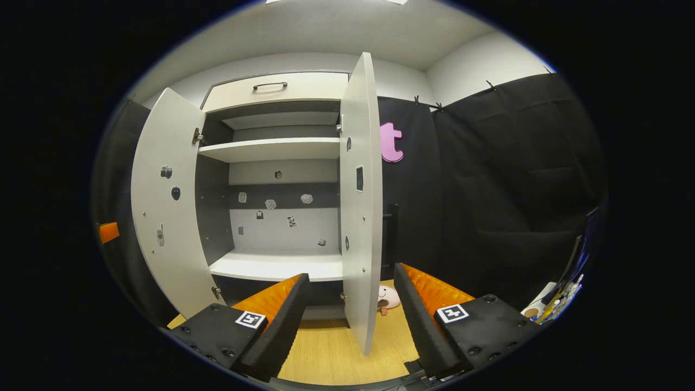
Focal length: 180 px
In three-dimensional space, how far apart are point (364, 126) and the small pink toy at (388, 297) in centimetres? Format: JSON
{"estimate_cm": 22.7}
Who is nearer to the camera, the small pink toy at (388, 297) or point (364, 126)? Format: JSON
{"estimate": "point (364, 126)"}
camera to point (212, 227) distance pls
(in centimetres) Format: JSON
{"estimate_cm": 13.9}
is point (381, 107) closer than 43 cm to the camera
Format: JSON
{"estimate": true}
